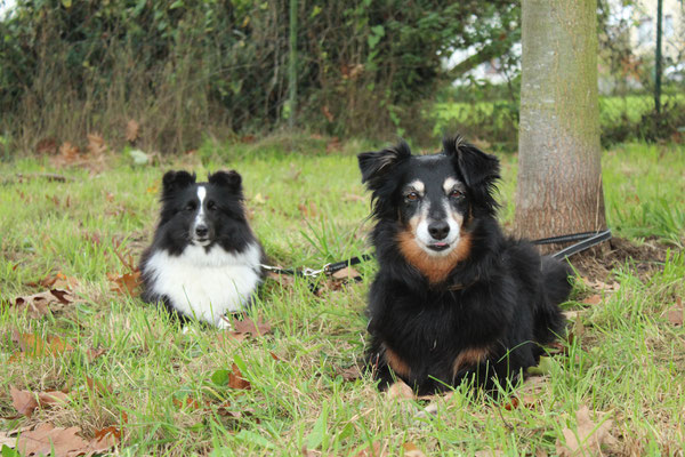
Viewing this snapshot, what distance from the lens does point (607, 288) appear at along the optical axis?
368 cm

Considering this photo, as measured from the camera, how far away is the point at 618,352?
9.41 ft

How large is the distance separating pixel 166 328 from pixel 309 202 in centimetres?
270

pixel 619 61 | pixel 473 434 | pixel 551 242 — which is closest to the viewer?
pixel 473 434

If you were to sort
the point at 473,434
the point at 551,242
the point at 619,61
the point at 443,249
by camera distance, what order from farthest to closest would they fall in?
the point at 619,61
the point at 551,242
the point at 443,249
the point at 473,434

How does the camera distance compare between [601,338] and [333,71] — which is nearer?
[601,338]

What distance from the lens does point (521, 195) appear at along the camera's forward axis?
13.7ft

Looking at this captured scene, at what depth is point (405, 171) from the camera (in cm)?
292

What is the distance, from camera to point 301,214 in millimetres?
5625

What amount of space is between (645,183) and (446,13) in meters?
3.82

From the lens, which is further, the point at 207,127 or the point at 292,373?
the point at 207,127

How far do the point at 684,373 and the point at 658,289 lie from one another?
87 centimetres

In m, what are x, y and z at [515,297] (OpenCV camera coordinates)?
(0.77, 0.31, 2.88)

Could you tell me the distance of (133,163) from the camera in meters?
7.62

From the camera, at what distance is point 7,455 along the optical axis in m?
2.16

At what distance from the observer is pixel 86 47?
871cm

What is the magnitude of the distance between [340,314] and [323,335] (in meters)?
0.19

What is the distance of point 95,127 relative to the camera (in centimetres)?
848

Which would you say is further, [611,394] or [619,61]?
[619,61]

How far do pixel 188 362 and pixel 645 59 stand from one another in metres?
7.50

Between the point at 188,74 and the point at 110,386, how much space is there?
6.59 m

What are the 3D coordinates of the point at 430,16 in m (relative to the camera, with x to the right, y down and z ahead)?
(1.13, -2.72, 8.27)

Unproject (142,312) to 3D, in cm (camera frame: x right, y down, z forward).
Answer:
(-107, 45, 344)
